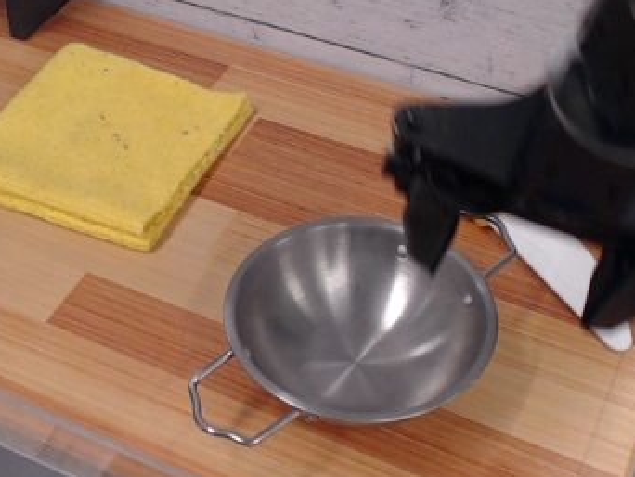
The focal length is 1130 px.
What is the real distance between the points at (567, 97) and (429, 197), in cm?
6.5
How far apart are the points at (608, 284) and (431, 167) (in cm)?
7.3
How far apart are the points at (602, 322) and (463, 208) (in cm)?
6.5
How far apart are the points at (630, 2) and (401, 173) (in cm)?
10.3
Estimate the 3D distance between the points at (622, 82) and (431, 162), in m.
0.076
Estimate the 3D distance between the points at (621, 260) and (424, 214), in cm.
6.5
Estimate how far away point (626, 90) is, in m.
0.258
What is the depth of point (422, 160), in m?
0.334
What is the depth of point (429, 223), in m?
0.339
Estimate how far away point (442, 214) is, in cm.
33.1
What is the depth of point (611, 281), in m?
0.348
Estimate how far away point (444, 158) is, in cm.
32.6
